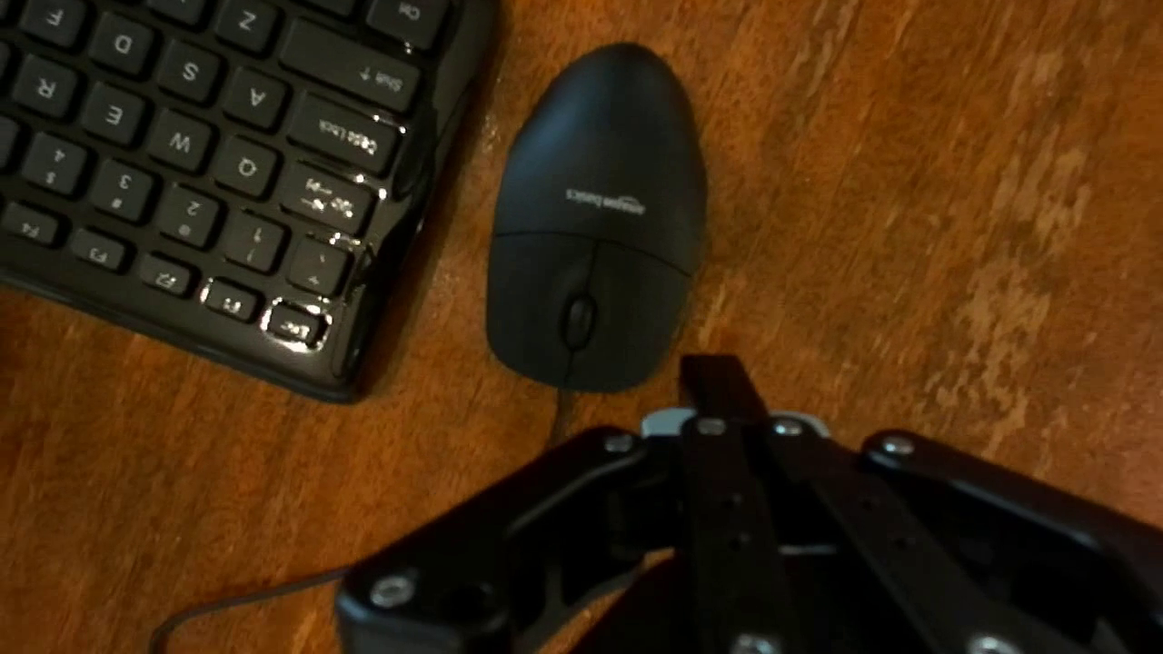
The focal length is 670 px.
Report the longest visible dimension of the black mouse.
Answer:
104 mm
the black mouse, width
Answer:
61 mm
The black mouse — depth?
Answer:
181 mm
